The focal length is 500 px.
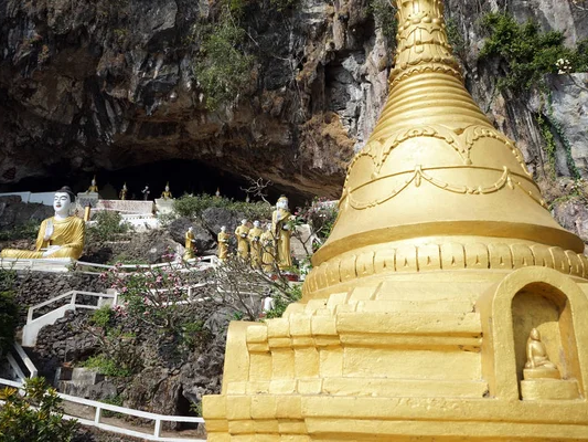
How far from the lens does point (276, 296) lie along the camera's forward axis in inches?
327

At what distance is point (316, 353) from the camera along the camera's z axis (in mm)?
2552

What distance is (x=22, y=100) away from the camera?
759 inches

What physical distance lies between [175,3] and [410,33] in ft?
53.3

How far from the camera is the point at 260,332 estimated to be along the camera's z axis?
8.85 ft

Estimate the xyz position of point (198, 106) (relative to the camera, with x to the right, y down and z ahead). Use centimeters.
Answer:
(-363, -432, 1905)

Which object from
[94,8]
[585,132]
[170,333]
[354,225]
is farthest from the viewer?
[94,8]

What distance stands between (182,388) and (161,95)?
41.4 ft

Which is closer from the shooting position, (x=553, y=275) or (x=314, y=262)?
(x=553, y=275)

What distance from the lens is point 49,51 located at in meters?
18.1

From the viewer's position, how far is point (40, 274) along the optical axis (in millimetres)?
12964

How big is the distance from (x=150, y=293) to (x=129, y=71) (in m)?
10.6

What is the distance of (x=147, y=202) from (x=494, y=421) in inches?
799

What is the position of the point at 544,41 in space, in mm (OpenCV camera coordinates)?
(7143, -5113, 14266)

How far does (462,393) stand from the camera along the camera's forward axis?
223 cm

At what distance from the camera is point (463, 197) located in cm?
321

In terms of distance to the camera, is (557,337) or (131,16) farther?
(131,16)

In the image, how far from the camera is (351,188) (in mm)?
3803

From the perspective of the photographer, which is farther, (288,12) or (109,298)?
(288,12)

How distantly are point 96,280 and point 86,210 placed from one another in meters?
7.75

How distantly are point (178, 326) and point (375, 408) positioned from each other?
8.75 m

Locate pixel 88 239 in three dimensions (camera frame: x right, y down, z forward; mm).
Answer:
(-7041, 625, 17321)

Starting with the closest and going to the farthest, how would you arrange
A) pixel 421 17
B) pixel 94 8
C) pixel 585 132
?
pixel 421 17 → pixel 585 132 → pixel 94 8
